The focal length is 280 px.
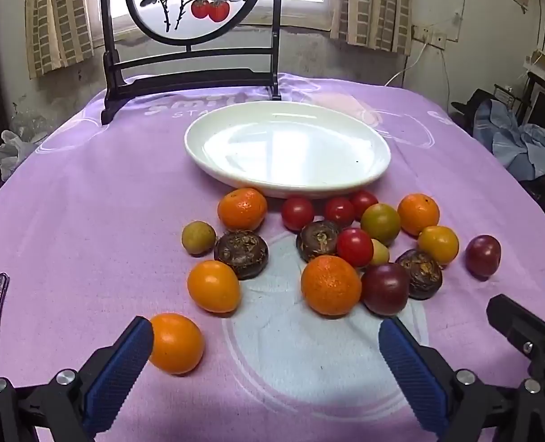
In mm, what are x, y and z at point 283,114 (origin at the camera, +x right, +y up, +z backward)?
(18, 170, -417)

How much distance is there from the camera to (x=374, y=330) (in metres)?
0.18

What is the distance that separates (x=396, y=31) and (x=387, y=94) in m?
0.51

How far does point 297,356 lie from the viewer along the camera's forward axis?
16.4 centimetres

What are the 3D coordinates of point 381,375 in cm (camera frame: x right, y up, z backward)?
(7.4, -10.2, -15.2)

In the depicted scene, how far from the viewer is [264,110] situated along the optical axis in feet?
1.36

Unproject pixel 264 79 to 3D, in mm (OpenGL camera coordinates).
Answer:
(-15, 289, -507)

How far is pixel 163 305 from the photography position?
18.6cm

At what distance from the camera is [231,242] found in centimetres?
21.3

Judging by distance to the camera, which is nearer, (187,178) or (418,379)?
(418,379)

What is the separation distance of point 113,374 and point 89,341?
0.426ft

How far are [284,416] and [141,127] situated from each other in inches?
17.72

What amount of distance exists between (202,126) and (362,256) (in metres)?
0.27

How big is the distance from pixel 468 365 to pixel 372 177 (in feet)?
0.64

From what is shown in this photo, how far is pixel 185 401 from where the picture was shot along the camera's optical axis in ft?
0.45

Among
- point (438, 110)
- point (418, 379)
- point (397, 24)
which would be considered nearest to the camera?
point (418, 379)

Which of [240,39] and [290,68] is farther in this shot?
[290,68]

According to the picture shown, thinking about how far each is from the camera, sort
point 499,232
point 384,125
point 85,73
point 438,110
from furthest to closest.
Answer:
point 85,73 → point 438,110 → point 384,125 → point 499,232

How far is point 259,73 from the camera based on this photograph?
50.4cm

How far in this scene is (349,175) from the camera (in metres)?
0.31

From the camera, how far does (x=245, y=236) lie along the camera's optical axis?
0.22 metres

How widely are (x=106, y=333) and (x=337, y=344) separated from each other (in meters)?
0.17

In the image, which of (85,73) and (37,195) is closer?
(37,195)
